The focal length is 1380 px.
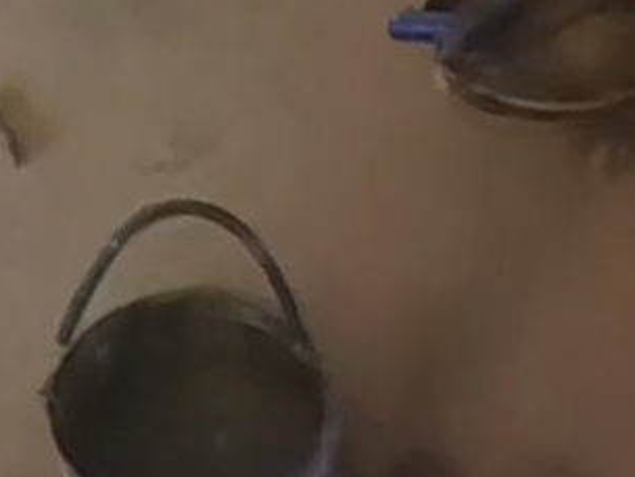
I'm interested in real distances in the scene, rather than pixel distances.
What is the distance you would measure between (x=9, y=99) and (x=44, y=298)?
347 millimetres

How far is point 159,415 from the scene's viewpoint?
137.7 cm

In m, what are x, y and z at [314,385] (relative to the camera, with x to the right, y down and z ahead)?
(-0.002, 0.150, 1.411)

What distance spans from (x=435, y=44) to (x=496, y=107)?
0.147 metres

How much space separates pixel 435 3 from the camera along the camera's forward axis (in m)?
2.091

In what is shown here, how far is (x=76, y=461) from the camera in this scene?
133.8 cm

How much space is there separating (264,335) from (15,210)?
0.648 metres

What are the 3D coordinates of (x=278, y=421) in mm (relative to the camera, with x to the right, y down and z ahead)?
(-38, 184, 1400)

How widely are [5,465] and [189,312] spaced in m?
0.499

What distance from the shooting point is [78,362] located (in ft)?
4.567

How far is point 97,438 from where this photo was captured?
1.348 m

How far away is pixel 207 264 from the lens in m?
1.379

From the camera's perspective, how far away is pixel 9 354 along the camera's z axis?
1.803 m

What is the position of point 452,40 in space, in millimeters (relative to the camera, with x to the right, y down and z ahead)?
(196, -287, 2009)

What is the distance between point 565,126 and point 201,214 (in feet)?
2.508

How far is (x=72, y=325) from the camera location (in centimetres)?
140.2

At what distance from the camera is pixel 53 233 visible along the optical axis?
1935 millimetres
